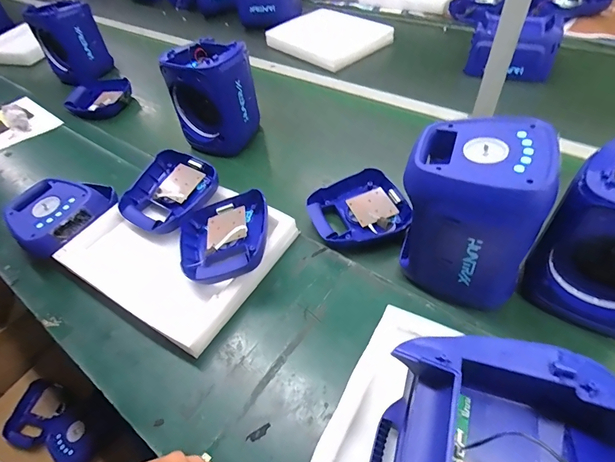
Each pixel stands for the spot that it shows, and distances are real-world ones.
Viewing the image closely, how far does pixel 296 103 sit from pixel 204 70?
0.485 meters

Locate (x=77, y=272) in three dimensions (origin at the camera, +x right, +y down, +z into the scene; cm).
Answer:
(-42.2, 7.7, 66.8)

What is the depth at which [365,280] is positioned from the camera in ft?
2.018

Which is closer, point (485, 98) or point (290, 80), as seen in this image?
point (485, 98)

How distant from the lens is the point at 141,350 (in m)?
0.556

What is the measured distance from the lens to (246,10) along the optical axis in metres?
1.417

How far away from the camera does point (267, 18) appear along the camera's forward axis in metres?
1.441

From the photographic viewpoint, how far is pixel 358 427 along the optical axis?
0.451 m

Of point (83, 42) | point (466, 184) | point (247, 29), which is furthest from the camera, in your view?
point (247, 29)

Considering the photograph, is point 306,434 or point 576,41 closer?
point 306,434

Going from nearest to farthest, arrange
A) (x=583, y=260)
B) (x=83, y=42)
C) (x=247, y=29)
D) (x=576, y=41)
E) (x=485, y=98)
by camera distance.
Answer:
(x=583, y=260)
(x=485, y=98)
(x=576, y=41)
(x=83, y=42)
(x=247, y=29)

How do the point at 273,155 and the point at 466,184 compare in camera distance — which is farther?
the point at 273,155

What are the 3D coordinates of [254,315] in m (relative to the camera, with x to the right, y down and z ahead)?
(-0.086, 0.138, 0.593)

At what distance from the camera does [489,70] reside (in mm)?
795

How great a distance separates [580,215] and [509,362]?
0.287 m

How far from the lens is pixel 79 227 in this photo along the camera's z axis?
2.241 feet

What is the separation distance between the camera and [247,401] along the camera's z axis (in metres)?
0.502

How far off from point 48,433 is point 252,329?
91.2 cm

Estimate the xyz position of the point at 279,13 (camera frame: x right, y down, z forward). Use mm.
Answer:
(-109, -857, 1437)

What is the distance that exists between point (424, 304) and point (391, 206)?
0.210 m

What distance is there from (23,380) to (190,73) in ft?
3.641

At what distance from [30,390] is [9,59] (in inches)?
45.81

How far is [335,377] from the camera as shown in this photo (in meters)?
0.518
